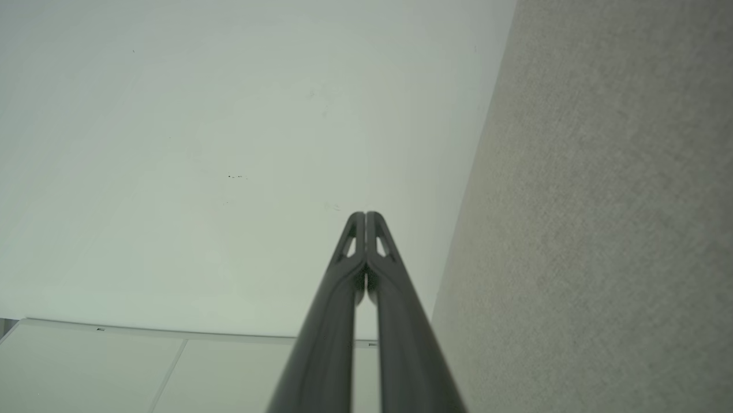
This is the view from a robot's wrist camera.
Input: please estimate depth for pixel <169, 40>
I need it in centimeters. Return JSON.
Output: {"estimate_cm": 50.5}
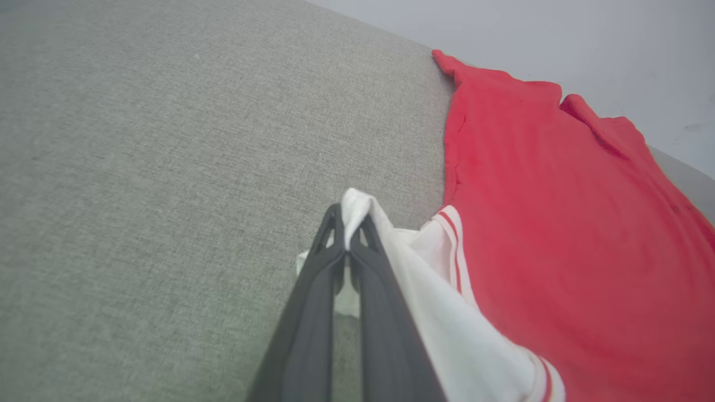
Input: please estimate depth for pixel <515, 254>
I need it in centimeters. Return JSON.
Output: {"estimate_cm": 17.4}
